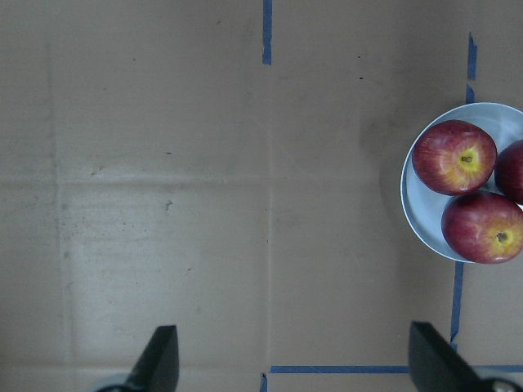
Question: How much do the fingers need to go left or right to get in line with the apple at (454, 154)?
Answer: right 0.176 m

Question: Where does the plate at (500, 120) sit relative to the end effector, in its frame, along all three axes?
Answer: right 0.257 m, up 0.117 m, forward 0.289 m

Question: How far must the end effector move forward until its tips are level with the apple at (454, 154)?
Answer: around 0.226 m

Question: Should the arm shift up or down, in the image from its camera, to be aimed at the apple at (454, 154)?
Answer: up

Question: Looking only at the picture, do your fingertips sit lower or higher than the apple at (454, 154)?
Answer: lower

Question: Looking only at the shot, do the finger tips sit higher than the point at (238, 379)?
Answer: yes

